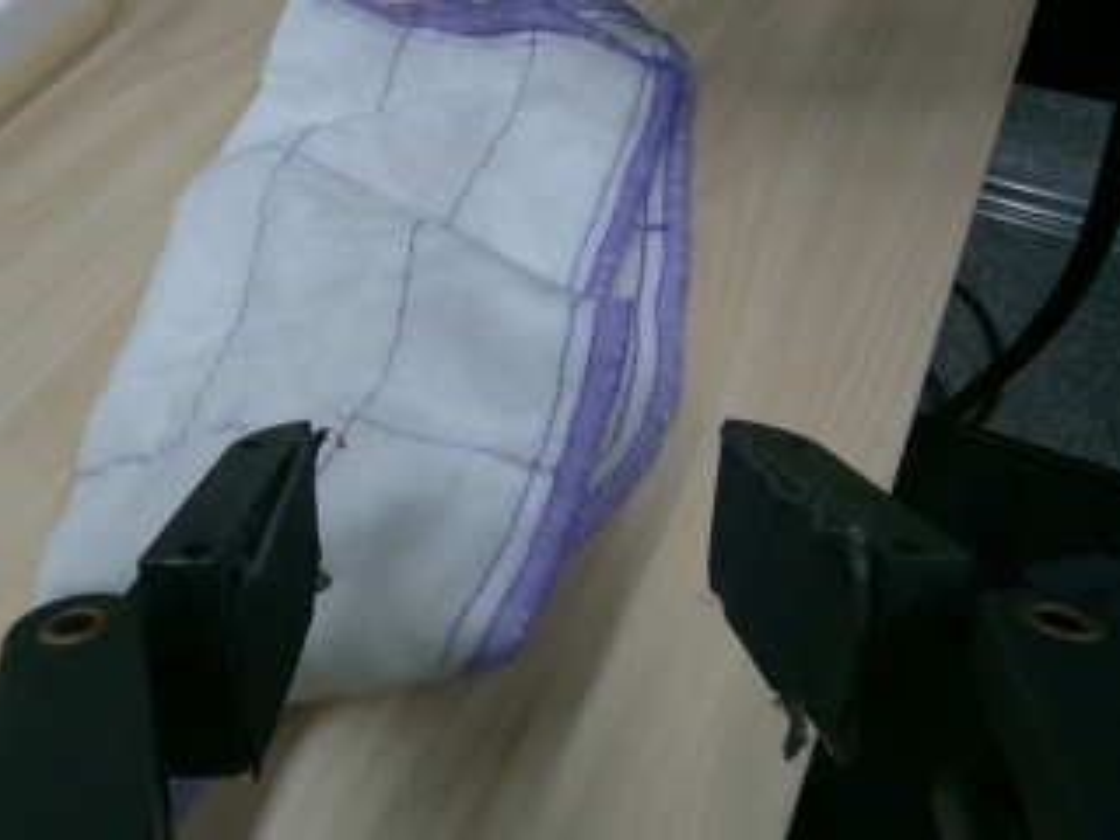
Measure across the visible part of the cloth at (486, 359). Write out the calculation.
Physical size ~ 12.8 cm
Edge pixels: (168, 241), (663, 426)
Apparent size = sqrt((663 - 168)**2 + (426 - 241)**2) = 528 px
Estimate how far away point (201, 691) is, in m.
0.069
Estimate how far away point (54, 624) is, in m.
0.066
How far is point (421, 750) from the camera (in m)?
0.140
